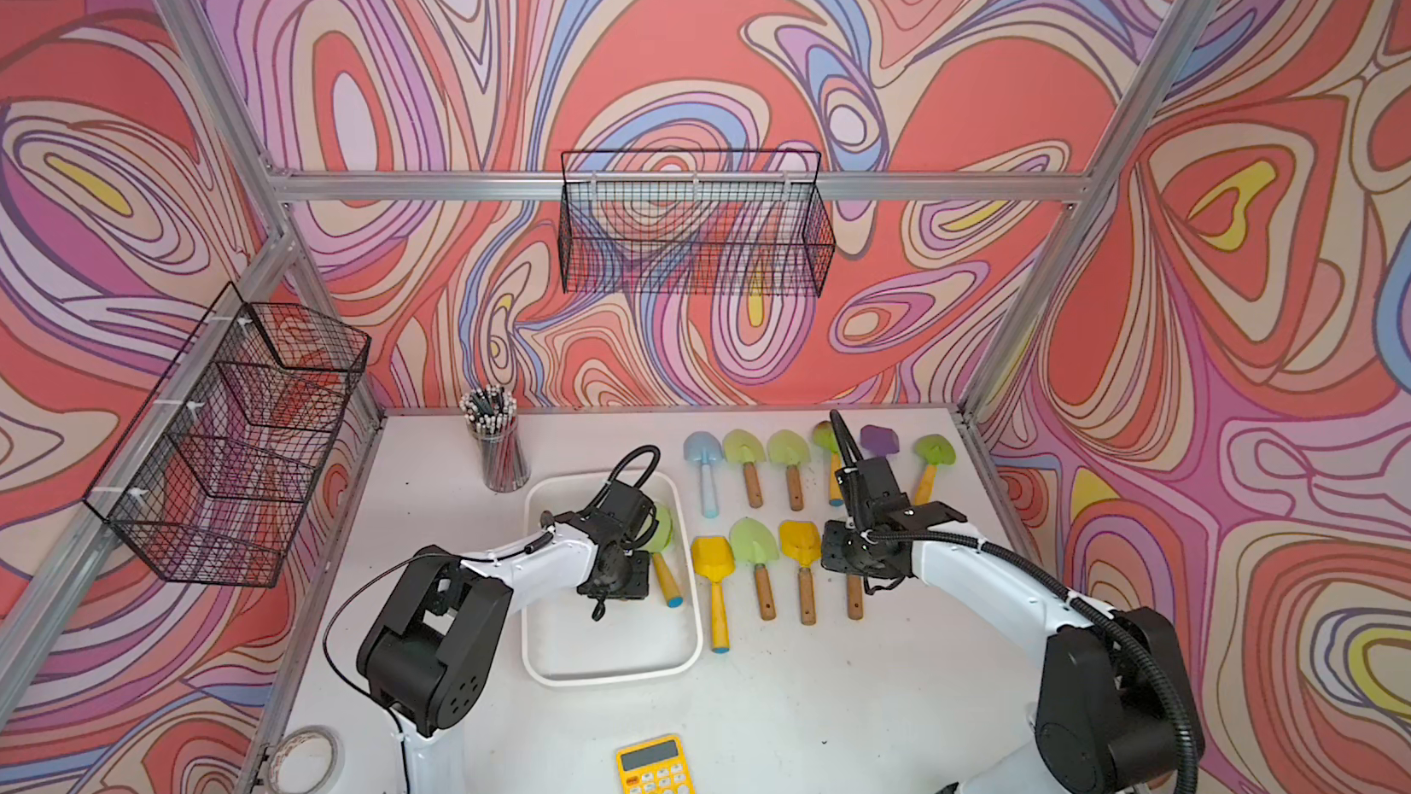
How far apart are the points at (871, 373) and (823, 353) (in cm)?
12.2
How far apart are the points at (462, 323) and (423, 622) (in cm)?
70.8
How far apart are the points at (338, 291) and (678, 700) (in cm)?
85.4
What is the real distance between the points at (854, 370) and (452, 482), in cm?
78.3
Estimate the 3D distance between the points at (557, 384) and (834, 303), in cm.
53.3
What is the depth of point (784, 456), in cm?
113.3
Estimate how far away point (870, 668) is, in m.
0.91
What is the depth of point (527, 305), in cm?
108.9
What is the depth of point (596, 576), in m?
0.72
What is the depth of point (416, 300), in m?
1.07
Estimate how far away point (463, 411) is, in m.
0.98
